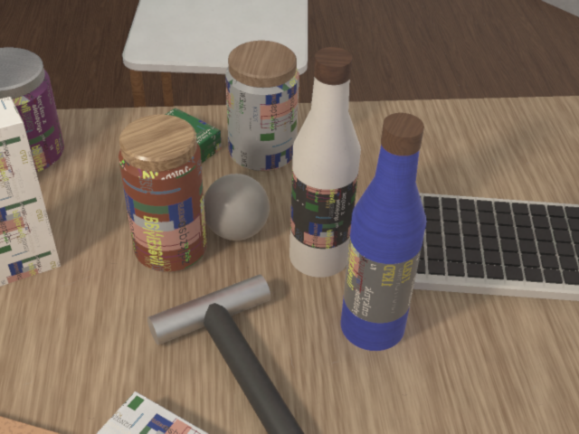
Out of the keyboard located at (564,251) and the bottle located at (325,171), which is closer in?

The bottle.

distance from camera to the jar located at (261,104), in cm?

About 80.9 cm.

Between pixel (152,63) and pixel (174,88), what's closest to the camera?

Pixel (152,63).

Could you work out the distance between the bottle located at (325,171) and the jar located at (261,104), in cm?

About 16.8 cm.

